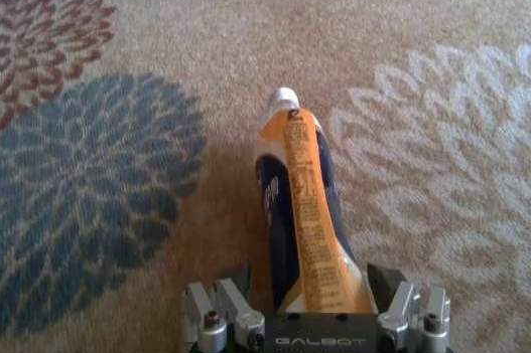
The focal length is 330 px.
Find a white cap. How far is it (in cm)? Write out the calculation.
Location: (283, 99)
Opposite edges: (268, 103), (296, 96)
Size in pixels = √((296 - 268)² + (103 - 96)²) = 29 px
Actual size ≈ 2.6 cm
Distance from the camera = focal length · actual size / size in pixels = 330 · 2.6 / 29 = 29.6 cm
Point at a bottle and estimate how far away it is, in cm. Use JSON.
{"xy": [316, 279], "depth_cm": 18.1}
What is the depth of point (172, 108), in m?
0.365
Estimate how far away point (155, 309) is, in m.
0.240
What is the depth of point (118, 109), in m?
0.368
